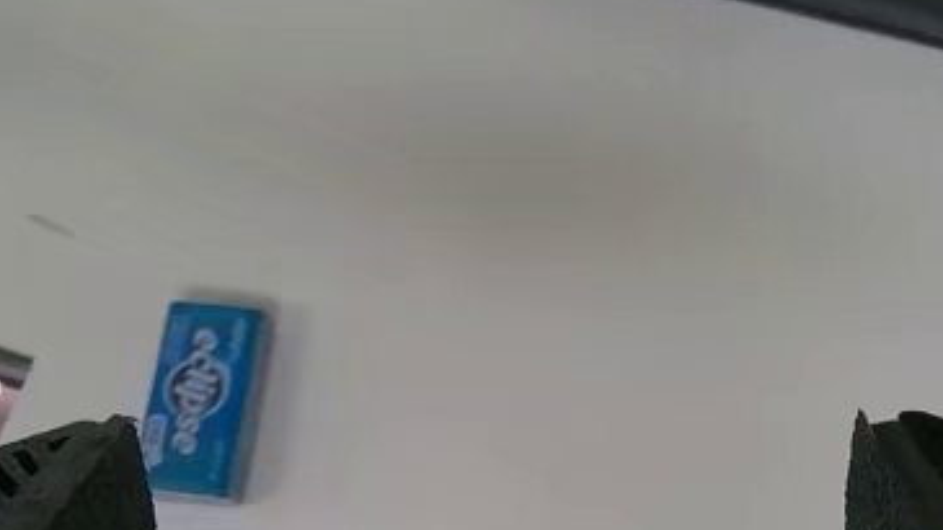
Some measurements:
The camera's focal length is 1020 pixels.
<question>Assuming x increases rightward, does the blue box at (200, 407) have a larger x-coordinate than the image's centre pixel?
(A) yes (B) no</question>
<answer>(B)</answer>
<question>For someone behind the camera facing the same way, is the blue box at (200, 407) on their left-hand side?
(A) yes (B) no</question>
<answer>(A)</answer>
